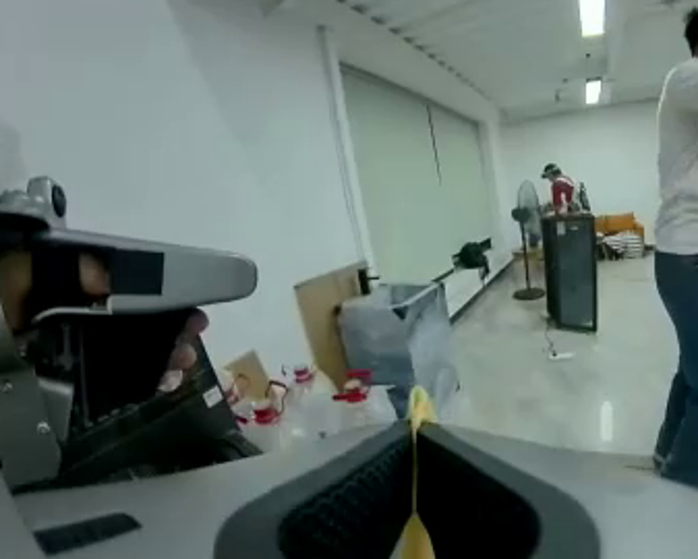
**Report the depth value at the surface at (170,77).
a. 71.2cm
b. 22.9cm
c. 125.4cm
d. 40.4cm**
c

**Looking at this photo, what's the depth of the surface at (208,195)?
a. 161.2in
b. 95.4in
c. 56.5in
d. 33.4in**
c

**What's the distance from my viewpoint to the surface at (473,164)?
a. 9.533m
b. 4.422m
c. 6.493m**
b

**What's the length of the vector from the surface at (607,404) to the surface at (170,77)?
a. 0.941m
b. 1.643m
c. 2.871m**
c

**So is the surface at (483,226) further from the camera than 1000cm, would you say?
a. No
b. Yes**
a

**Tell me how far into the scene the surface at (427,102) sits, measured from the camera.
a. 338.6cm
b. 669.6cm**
a

